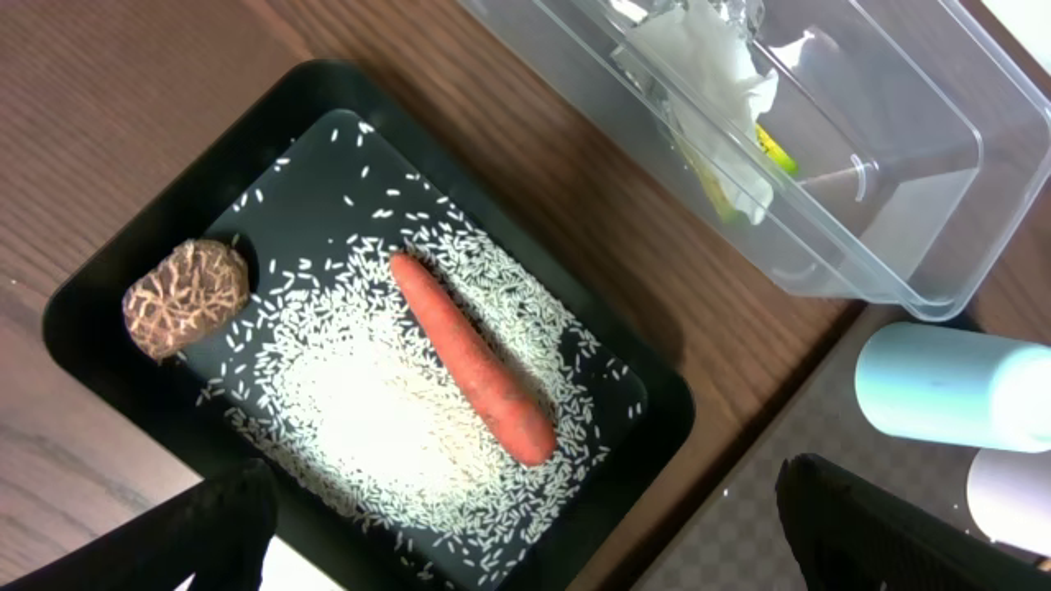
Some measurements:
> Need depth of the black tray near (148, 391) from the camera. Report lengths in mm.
About 265 millimeters.
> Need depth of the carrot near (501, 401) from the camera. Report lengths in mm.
About 277 millimeters.
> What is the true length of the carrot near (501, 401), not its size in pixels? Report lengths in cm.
It's about 13.6 centimeters long.
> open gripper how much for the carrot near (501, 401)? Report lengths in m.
roughly 0.023 meters
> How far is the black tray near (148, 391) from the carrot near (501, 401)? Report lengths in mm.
Close to 177 millimeters.
